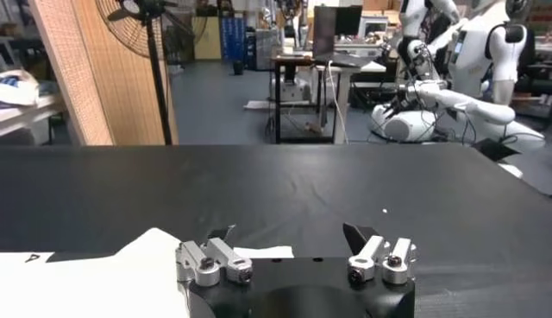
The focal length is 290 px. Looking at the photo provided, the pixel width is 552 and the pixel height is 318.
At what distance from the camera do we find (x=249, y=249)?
31.7 centimetres

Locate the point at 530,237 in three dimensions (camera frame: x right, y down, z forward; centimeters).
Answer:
(29.8, 8.7, 33.1)

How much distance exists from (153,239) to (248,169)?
194 mm

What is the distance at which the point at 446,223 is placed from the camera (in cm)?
35.4

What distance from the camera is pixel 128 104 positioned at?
1.798 m

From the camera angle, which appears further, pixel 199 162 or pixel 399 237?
pixel 199 162

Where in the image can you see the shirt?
[103,277]

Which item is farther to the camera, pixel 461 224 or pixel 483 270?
pixel 461 224

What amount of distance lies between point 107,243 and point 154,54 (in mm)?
1164

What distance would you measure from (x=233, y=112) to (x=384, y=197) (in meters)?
3.178

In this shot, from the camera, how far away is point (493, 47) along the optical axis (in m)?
1.267

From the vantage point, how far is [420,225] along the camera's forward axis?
13.82 inches

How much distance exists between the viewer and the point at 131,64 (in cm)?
166.9

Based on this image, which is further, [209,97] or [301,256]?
[209,97]

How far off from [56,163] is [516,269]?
2.238ft

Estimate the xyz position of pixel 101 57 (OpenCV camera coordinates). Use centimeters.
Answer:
(-104.0, -62.1, 165.8)

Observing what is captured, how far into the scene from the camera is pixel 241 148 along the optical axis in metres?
0.551

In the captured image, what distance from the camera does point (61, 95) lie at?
972 mm
